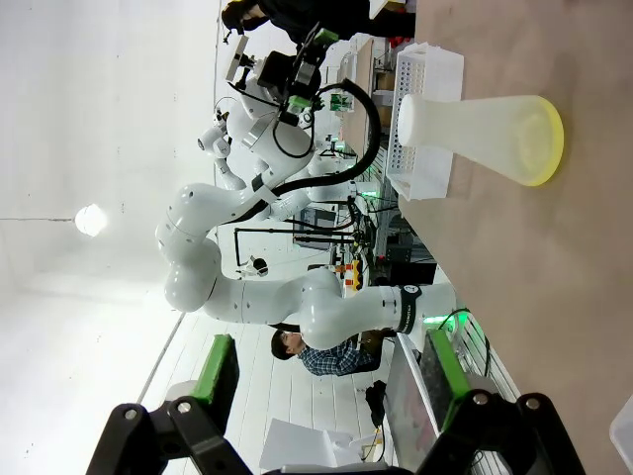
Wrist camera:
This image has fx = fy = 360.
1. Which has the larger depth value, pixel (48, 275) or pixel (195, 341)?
pixel (48, 275)
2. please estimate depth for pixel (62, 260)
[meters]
4.18 m
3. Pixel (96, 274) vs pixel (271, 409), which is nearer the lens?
pixel (271, 409)
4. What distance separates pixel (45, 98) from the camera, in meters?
3.54 m
